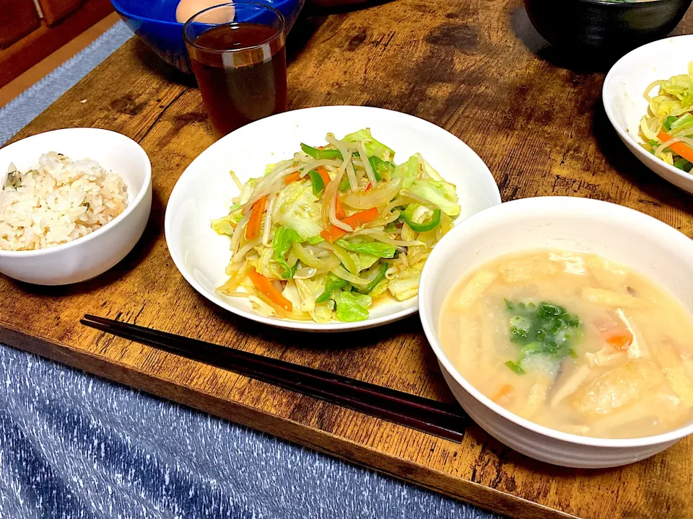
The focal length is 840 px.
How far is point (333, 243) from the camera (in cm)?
50.0
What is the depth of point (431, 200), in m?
0.522
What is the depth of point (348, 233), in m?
0.499
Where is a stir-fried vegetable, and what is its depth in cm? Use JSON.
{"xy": [335, 231], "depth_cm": 49.8}
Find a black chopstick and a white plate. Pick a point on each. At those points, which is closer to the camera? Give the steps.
Black chopstick: at (302, 380), depth ≈ 45.6 cm
White plate: at (283, 143), depth ≈ 58.8 cm
Compare the depths: 45.6 < 58.8
Closer: black chopstick
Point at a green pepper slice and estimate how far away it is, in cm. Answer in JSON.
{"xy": [421, 225], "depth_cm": 50.6}
